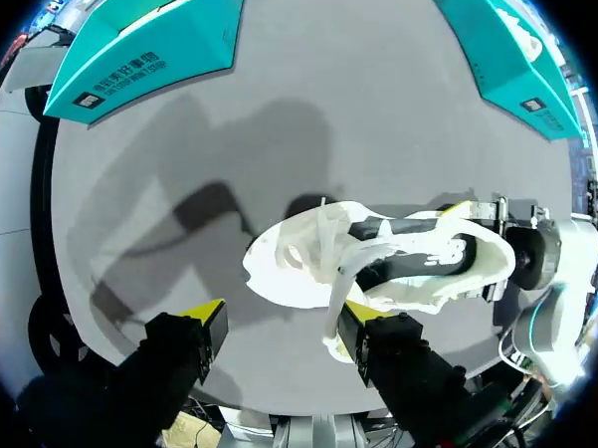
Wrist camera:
Input: Guess how far point 444,333 is from the lens.
Output: 26.3 cm
Input: depth of point 297,102
Output: 23.1 cm
Input: What's the depth to point 213,121?
Output: 23.8 cm
Input: I wonder if point 229,179 is further away from the camera than point 214,392. True or false?
Output: false
Input: Could you estimate how far point 287,130 is from the camera?
Output: 23.6 cm
Input: How far back from the lens is point 424,139?
Output: 22.8 cm
Input: Taking depth into account, what's the distance between point 297,102 and point 229,179?
Output: 12.9 cm
